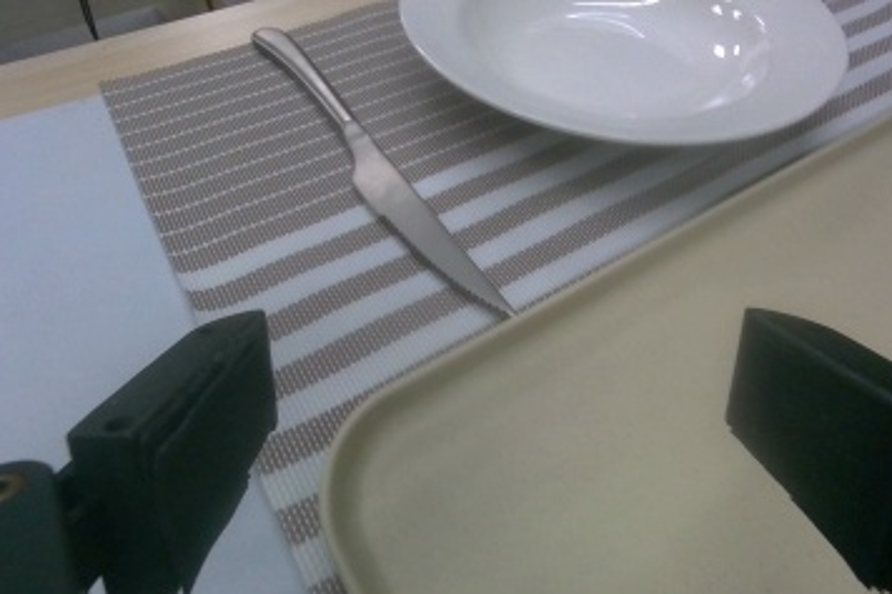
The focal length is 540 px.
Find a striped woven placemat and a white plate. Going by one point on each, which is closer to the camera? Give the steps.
Striped woven placemat: at (549, 201), depth: about 23.1 cm
White plate: at (642, 71), depth: about 28.1 cm
Depths: 23.1 < 28.1
Closer: striped woven placemat
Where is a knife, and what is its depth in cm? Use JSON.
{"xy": [392, 196], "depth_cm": 22.8}
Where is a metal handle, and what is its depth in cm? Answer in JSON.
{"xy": [274, 41], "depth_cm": 29.5}
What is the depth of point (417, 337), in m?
0.190
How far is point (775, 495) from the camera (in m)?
0.157
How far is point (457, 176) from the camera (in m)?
0.240
